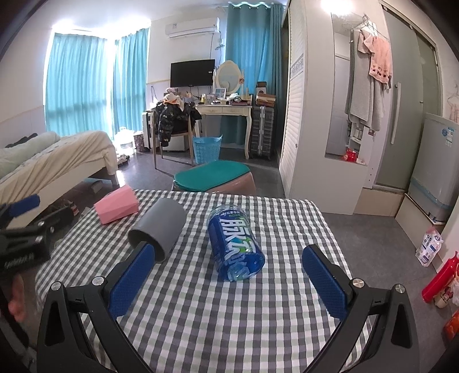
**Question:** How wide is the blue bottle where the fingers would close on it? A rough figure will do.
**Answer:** approx. 6 cm

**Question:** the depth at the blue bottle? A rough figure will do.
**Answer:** approx. 22 cm

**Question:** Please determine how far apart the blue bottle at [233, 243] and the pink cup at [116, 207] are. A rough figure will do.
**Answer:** approx. 27 cm

